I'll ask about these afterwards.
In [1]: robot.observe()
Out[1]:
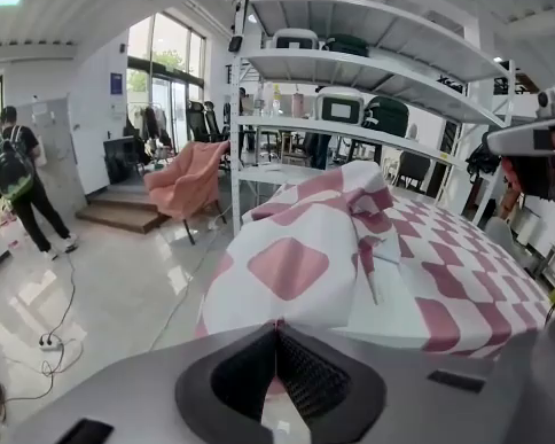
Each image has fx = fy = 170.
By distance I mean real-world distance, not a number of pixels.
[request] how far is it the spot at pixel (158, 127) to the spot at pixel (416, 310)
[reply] 4.95 m
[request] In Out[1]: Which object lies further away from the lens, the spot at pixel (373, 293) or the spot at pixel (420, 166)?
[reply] The spot at pixel (420, 166)
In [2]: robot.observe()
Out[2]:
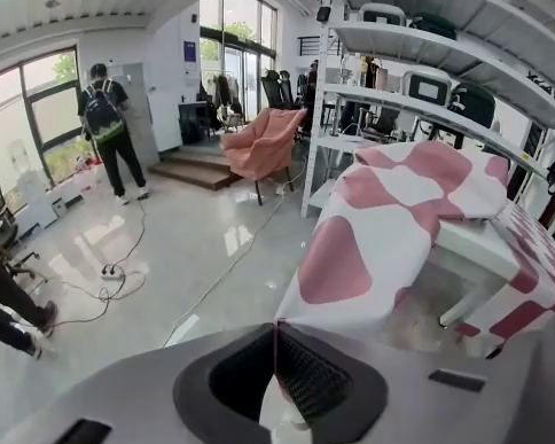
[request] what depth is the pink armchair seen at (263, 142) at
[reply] 1.41 m
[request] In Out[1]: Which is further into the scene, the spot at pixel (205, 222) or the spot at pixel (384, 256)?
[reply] The spot at pixel (205, 222)
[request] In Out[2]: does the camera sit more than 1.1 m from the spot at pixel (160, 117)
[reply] Yes
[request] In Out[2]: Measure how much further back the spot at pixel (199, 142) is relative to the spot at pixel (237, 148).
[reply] 1.37 m
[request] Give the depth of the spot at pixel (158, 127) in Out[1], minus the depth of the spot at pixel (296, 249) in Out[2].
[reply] 2.16 m
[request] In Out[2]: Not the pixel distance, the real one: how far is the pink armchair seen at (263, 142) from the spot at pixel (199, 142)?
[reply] 2.43 m
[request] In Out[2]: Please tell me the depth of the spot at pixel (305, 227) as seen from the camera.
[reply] 1.41 m
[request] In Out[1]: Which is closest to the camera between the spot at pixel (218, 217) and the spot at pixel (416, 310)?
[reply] The spot at pixel (416, 310)
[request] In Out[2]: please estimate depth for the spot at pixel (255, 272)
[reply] 1.03 m
